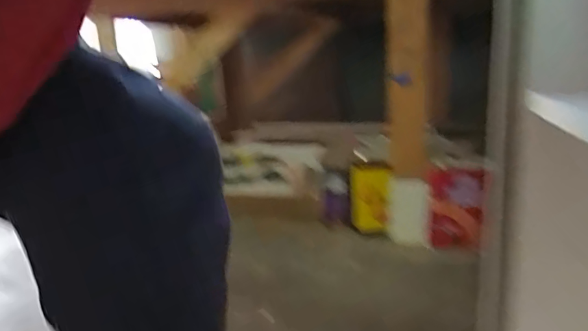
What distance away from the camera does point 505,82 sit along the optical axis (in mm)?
450

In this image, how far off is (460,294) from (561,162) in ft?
2.025

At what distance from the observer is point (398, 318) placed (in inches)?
38.35

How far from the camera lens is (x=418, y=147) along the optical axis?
4.059 feet

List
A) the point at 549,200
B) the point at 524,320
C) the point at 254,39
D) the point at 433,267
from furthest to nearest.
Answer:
the point at 254,39 → the point at 433,267 → the point at 524,320 → the point at 549,200

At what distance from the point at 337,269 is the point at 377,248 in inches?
5.12

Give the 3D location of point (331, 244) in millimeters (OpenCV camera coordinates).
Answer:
(116, 240, 1335)

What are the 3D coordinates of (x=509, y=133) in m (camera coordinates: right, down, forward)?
(0.219, -0.033, 0.446)

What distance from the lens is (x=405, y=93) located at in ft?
4.128

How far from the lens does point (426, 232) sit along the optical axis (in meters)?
1.208

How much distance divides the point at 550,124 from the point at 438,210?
924mm

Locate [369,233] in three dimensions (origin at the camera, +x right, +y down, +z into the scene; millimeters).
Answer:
(226, 205, 1308)

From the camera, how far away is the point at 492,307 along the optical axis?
54.1 cm

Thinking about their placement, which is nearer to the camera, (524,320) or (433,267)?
(524,320)

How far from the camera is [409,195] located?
1.230 m

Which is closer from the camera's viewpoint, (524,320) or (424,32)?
(524,320)

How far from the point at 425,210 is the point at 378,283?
0.814 feet

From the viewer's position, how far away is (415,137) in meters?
1.241

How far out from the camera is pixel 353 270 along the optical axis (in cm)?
119.1

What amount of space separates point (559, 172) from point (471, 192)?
2.658ft

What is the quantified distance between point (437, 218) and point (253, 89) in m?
1.367

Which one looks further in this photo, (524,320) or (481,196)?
(481,196)

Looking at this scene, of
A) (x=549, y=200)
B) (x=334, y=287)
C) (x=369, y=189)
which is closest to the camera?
(x=549, y=200)
